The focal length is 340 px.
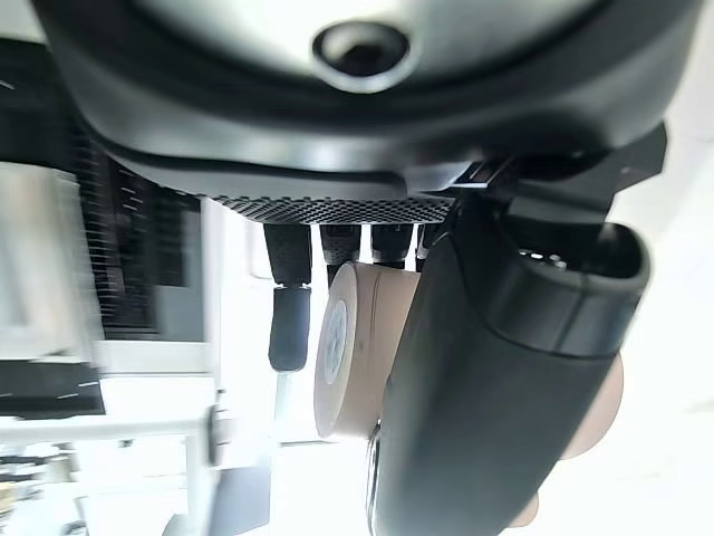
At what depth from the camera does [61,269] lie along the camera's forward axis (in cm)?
45.4

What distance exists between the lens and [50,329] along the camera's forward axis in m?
0.48

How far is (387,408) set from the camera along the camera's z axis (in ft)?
0.30

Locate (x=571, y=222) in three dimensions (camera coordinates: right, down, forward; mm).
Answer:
(36, -10, 60)

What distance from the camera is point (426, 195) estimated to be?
0.260 feet

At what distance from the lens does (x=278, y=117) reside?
0.05 m

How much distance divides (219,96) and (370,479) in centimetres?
10.1

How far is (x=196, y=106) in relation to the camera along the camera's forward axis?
49 mm

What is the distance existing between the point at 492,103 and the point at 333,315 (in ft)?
0.33

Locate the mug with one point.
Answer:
(364,347)

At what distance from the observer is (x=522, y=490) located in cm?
7.7

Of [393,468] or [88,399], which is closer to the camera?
[393,468]

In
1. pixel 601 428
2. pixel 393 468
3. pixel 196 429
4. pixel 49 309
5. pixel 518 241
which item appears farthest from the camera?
pixel 196 429

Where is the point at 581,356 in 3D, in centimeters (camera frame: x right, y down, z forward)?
(3.9, 1.4, 6.2)

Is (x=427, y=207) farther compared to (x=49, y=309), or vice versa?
(x=49, y=309)

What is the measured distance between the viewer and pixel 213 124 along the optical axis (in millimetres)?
52

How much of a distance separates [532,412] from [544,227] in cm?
3.7

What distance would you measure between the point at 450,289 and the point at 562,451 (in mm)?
42
